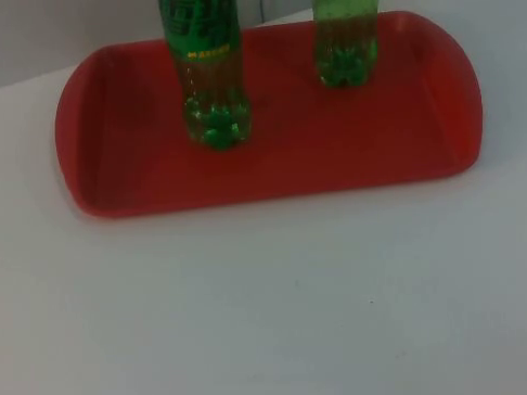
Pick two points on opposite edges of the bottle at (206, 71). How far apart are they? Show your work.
Physical size ≈ 5.4 cm
Opposite edges: (178, 75), (242, 67)
Size in pixels = sqrt((242 - 178)^2 + (75 - 67)^2) = 64 px
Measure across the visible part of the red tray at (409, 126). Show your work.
Physical size ≈ 38.2 cm
Opposite edges: (56, 139), (478, 87)
Size in pixels = sqrt((478 - 56)^2 + (139 - 87)^2) = 425 px
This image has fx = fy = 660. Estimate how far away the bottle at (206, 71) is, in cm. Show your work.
Distance = focal length * physical size / size in pixels = 660 * 5.4 / 64 = 55.7 cm
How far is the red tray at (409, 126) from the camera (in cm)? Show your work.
Distance = focal length * physical size / size in pixels = 660 * 38.2 / 425 = 59.3 cm
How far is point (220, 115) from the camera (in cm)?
58.8
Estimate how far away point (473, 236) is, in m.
0.531
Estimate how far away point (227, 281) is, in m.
0.517
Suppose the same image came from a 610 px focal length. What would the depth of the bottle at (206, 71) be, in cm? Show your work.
Distance = focal length * physical size / size in pixels = 610 * 5.4 / 64 = 51.5 cm
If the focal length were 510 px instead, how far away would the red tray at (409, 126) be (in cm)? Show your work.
Distance = focal length * physical size / size in pixels = 510 * 38.2 / 425 = 45.8 cm
